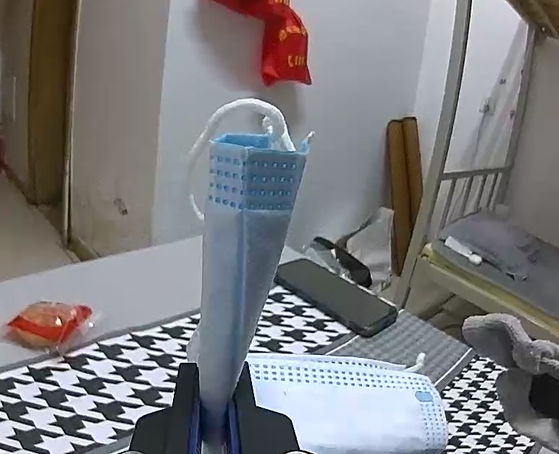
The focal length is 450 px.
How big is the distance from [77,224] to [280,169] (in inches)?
86.43

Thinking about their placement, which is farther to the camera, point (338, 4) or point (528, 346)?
point (338, 4)

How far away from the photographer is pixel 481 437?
35.6 centimetres

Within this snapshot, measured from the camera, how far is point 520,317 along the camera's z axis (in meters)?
1.267

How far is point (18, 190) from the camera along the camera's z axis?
2.813 metres

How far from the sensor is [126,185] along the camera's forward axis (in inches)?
62.89

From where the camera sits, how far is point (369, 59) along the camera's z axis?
6.607 ft

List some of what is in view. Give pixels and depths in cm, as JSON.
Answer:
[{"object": "blue face mask", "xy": [248, 255], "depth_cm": 8.3}]

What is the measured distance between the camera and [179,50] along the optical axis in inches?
51.96

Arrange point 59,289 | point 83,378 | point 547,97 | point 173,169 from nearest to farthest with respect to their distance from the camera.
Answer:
point 83,378 < point 59,289 < point 173,169 < point 547,97

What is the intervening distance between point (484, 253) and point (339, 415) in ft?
5.137

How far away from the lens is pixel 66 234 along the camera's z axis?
2.123 meters

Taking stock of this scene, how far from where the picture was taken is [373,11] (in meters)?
1.917

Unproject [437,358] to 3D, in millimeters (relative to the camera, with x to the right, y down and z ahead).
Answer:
(184, 144, 472)

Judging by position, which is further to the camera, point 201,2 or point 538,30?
point 538,30

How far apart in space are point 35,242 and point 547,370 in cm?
244.6

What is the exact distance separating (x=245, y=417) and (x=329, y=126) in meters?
1.947

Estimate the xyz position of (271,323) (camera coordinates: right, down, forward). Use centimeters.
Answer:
(-0.8, 10.6, 48.6)
